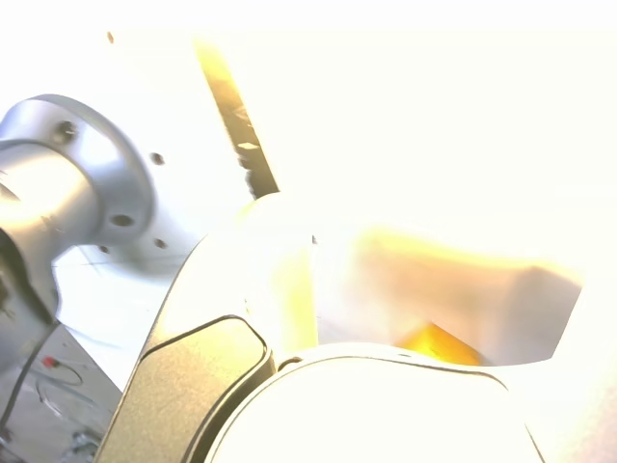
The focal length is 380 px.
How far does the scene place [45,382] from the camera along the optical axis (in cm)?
252.2

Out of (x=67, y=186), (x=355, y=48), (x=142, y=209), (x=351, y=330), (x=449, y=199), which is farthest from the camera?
(x=351, y=330)

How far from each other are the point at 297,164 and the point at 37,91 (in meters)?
0.17

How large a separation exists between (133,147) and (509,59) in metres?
0.20

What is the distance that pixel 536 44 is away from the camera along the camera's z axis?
0.14m

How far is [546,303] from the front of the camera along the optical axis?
0.21 m

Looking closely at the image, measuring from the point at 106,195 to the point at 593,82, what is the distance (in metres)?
0.25

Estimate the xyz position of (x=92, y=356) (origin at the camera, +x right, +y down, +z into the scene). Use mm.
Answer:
(-236, 137, 411)

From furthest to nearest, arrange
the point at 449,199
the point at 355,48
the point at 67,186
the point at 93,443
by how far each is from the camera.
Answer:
the point at 93,443, the point at 67,186, the point at 449,199, the point at 355,48

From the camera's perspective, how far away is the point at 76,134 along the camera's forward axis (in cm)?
21.8

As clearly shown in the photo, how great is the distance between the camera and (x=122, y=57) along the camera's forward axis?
0.20 meters

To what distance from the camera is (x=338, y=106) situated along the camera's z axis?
17.9cm

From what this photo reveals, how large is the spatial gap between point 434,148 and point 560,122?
0.05 meters

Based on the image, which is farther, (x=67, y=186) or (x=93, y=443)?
(x=93, y=443)

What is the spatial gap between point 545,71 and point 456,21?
1.59 inches

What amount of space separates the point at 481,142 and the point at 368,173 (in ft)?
0.18

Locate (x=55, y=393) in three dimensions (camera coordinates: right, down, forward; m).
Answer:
(-1.739, 1.117, 2.586)

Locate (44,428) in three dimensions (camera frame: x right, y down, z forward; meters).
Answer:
(-2.136, 1.609, 3.051)

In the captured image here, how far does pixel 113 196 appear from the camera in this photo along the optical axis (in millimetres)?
233

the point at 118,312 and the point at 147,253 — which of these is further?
the point at 118,312

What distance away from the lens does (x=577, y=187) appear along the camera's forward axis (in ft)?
0.55

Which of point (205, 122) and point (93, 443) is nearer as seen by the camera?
point (205, 122)

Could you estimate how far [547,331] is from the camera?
21.7cm
